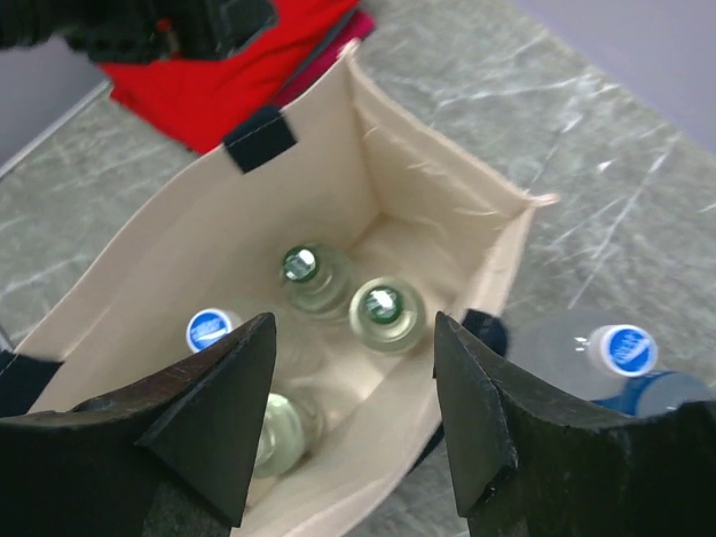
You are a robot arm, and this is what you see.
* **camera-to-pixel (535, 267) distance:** 470 millimetres
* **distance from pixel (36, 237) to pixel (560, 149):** 623 millimetres
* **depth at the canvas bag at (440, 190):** 269 millimetres
